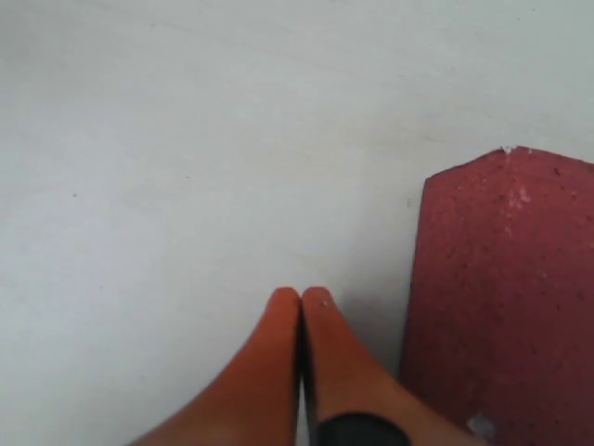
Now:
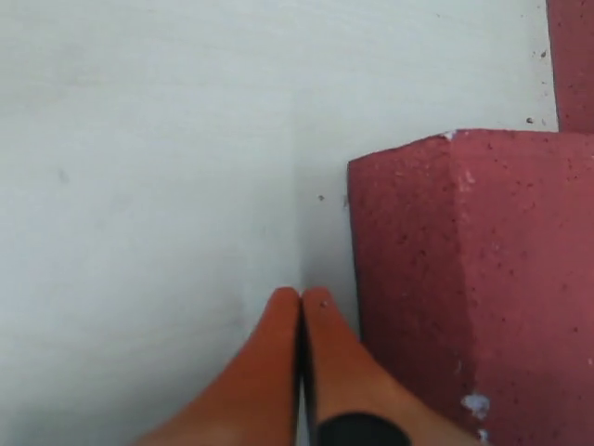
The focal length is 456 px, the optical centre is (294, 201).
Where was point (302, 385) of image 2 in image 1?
on the gripper
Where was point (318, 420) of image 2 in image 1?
on the gripper
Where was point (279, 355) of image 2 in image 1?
on the gripper
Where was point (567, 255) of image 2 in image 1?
out of view
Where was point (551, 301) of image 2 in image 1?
out of view
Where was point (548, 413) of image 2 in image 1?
out of view
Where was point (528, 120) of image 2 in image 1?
out of view
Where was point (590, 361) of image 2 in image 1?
out of view
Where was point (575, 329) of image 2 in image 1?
out of view
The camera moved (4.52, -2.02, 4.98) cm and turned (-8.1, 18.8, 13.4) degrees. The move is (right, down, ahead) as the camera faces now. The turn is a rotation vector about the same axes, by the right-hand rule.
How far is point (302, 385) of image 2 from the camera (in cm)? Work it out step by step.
Match in image 1: it moves with the camera, so can't triangulate
Depth ~ 10.7 cm
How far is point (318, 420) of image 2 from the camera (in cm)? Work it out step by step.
Match in image 1: it moves with the camera, so can't triangulate
Depth ~ 6.4 cm
